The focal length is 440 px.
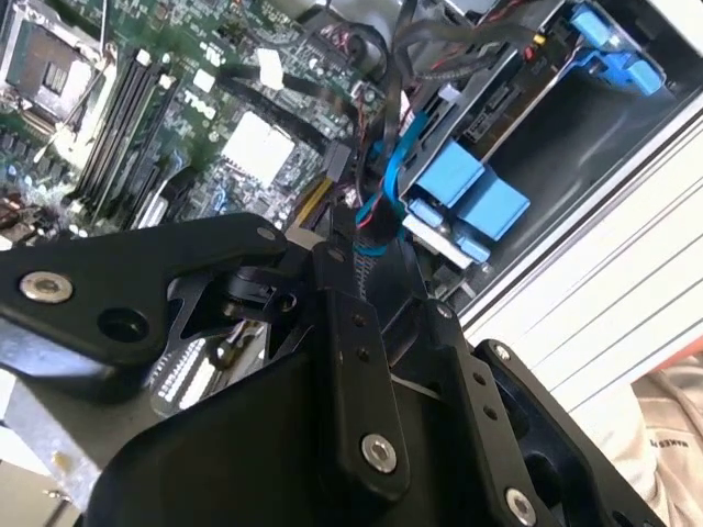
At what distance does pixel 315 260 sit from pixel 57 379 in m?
0.062

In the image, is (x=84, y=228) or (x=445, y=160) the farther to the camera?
(x=84, y=228)

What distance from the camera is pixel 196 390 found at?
0.378 meters

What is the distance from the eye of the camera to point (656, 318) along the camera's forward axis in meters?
0.418

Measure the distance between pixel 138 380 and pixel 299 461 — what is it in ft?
0.091

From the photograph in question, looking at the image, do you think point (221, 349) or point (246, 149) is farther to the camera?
point (221, 349)

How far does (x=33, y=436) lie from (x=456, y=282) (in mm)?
219

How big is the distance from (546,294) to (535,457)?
0.352 m

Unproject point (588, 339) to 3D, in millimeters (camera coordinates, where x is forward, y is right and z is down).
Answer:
(434, 239, 78)

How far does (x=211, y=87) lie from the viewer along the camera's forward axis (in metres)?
0.328

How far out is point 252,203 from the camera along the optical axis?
0.368 metres

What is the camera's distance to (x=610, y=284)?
1.330ft

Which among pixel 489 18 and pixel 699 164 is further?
pixel 699 164

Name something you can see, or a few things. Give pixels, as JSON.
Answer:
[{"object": "blue wire", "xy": [387, 181]}]

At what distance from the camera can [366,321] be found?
9.2cm

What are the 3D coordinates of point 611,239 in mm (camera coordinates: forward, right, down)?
(386, 234, -20)

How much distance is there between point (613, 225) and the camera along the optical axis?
0.381m

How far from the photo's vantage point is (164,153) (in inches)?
13.82
